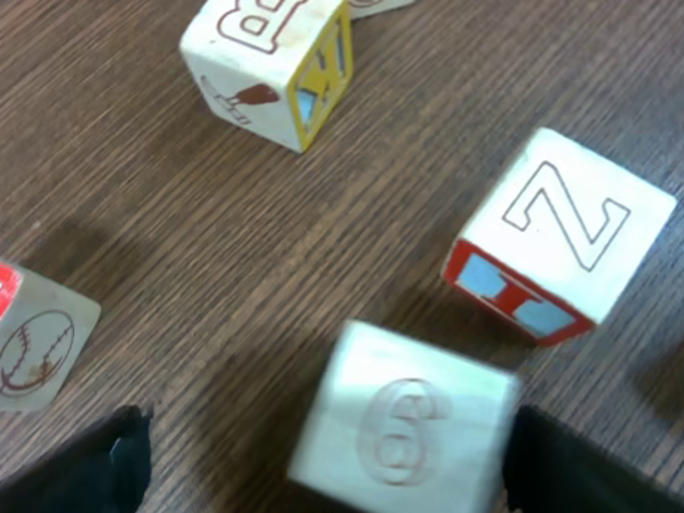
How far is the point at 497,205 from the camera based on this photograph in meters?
0.09

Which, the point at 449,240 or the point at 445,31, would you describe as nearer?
the point at 449,240

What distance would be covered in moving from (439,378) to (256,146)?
8.6cm

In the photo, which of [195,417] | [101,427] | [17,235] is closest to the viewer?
[101,427]

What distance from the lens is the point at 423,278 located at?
121 millimetres

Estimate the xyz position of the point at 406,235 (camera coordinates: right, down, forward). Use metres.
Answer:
(0.017, -0.005, 0.125)

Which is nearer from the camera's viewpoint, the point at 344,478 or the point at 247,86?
the point at 344,478

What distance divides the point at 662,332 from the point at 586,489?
0.195ft

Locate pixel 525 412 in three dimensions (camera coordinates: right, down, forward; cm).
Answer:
(3.6, 3.1, 9.5)

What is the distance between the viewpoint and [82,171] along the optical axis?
0.14m

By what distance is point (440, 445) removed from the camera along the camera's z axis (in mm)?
80

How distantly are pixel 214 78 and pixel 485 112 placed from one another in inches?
2.89

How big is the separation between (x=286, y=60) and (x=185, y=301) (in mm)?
65

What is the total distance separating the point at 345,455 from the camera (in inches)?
3.30

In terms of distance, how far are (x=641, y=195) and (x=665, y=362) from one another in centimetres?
4.4

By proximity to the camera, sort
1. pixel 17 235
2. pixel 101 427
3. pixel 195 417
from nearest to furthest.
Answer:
pixel 101 427, pixel 195 417, pixel 17 235

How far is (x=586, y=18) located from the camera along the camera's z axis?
0.14 metres

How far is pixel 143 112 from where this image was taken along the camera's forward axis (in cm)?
14.5

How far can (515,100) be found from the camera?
13.5cm

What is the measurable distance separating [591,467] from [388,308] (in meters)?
0.06

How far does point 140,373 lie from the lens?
0.393 feet

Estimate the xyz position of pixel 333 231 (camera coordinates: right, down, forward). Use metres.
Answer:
(-0.002, -0.007, 0.127)

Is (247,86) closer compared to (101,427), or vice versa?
(101,427)
